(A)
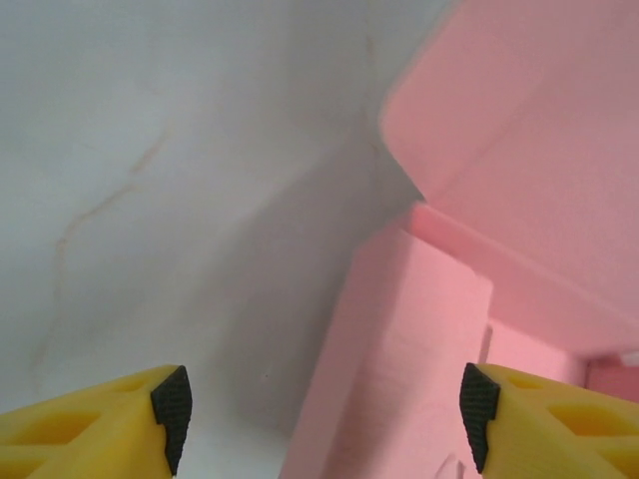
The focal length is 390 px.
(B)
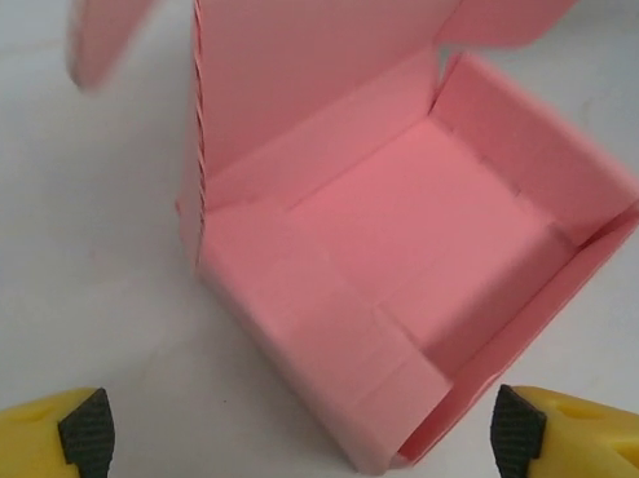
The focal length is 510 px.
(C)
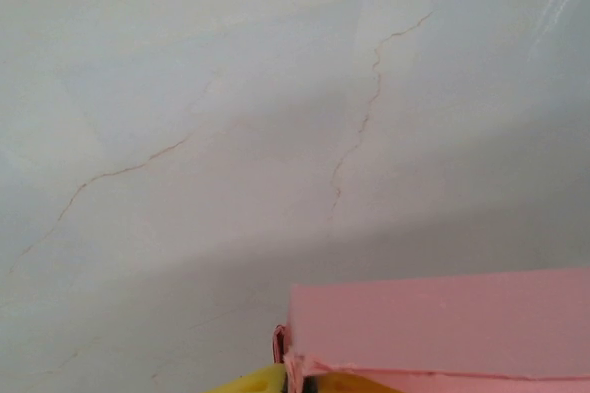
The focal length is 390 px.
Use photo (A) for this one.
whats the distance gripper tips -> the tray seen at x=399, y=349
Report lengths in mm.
38 millimeters
